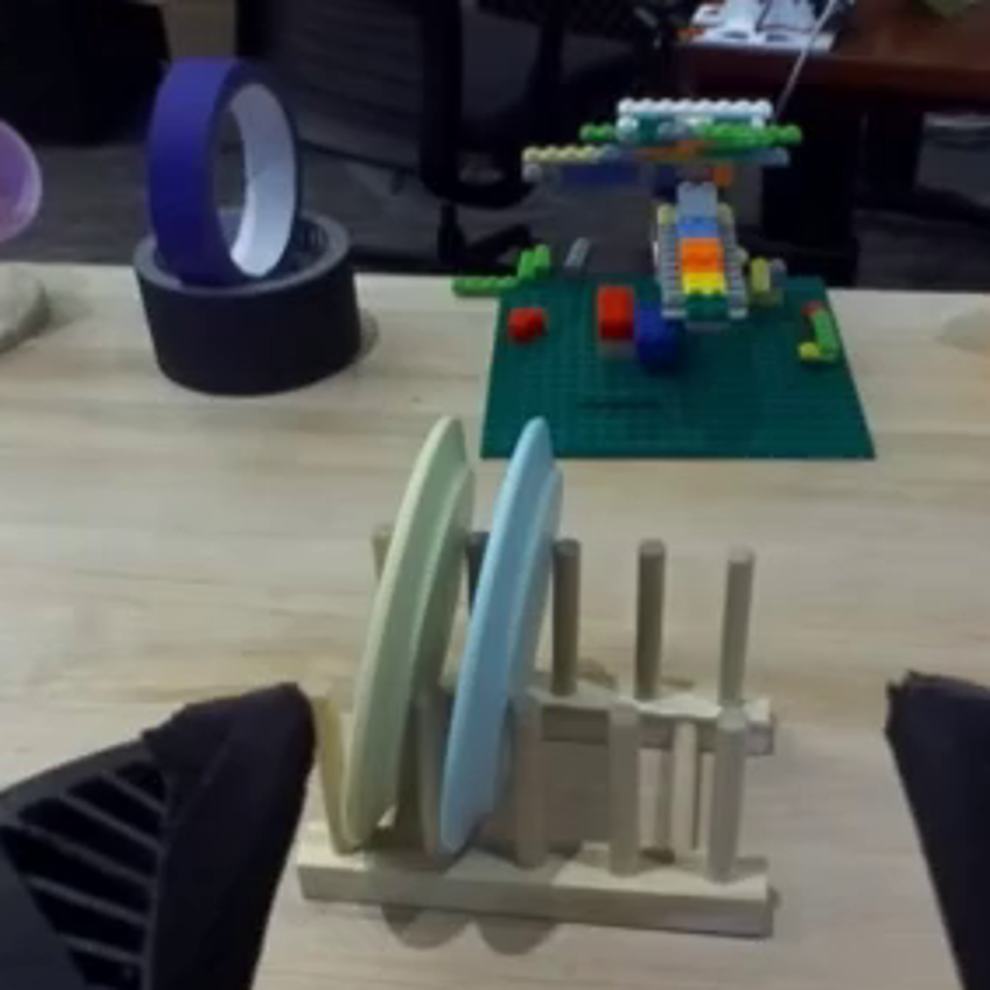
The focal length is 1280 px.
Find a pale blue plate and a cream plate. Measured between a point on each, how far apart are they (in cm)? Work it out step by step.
Pale blue plate: pixel (498, 638), depth: about 28.4 cm
Cream plate: pixel (407, 631), depth: about 29.1 cm
Difference across the image: about 2.1 cm
Depth difference = 29.1 - 28.4 = 0.7 cm
Total distance = sqrt(difference across the image^2 + depth difference^2) = sqrt(2.1^2 + 0.7^2) = 2.2 cm
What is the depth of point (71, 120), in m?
3.003
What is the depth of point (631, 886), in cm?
33.6
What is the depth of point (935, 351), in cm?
59.1
